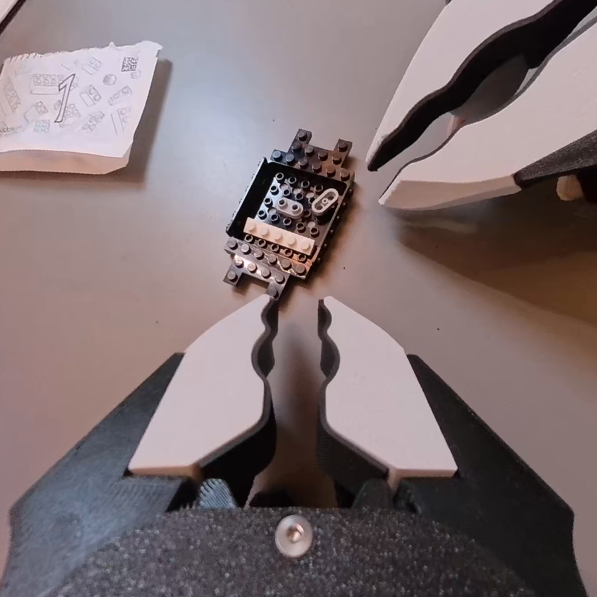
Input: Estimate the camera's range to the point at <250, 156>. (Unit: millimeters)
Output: 191 millimeters
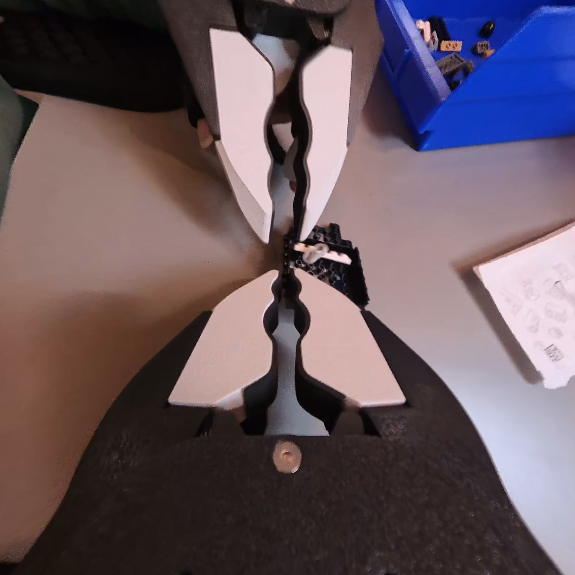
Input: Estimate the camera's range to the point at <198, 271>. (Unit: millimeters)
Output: 172 millimeters
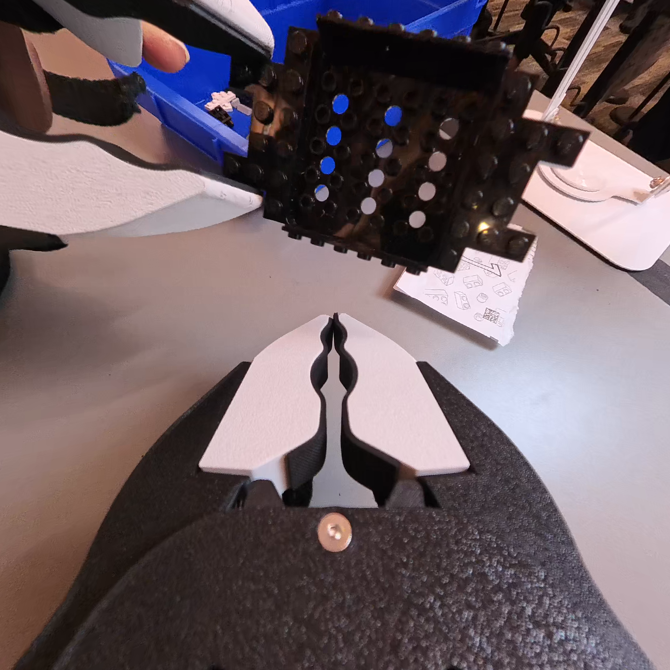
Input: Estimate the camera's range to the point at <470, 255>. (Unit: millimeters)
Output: 251 millimeters
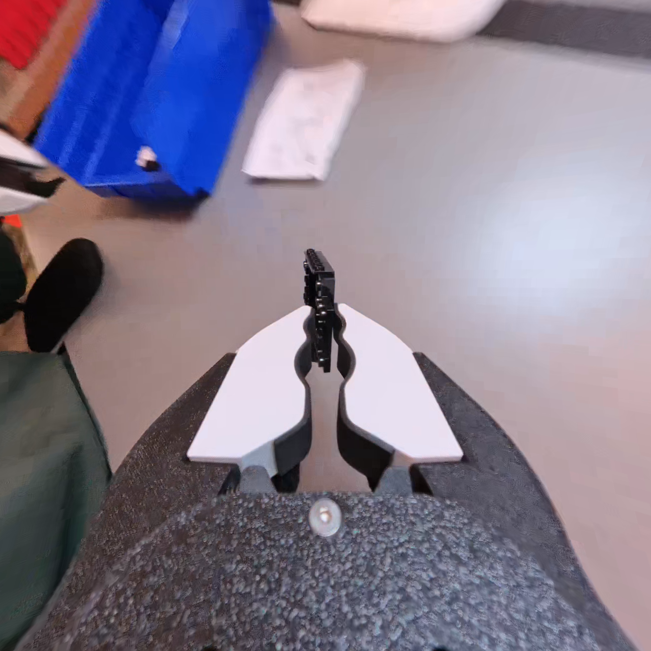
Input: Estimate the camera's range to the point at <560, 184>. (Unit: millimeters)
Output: 187 millimeters
